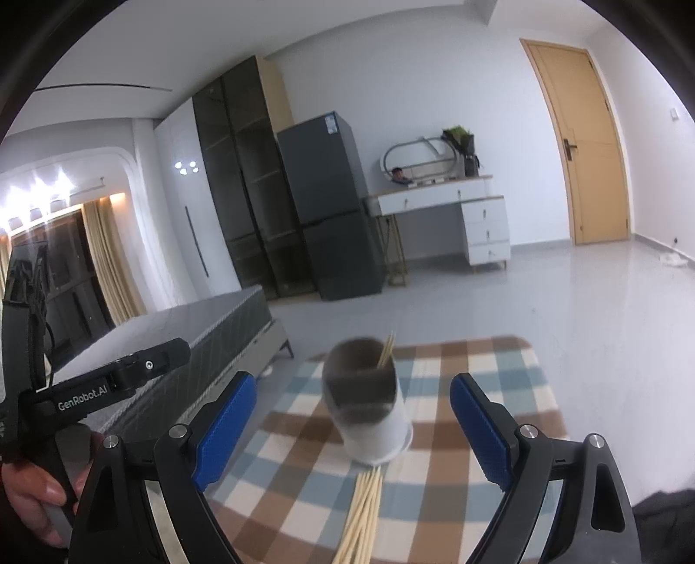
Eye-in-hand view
### Estimate how far from the lens the surface at (296, 402) is.
21.7in

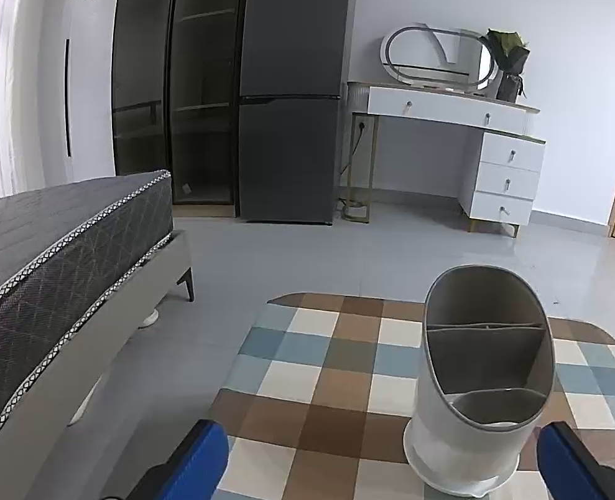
### Estimate how far from the lens the surface at (567, 287) is.
53.1in

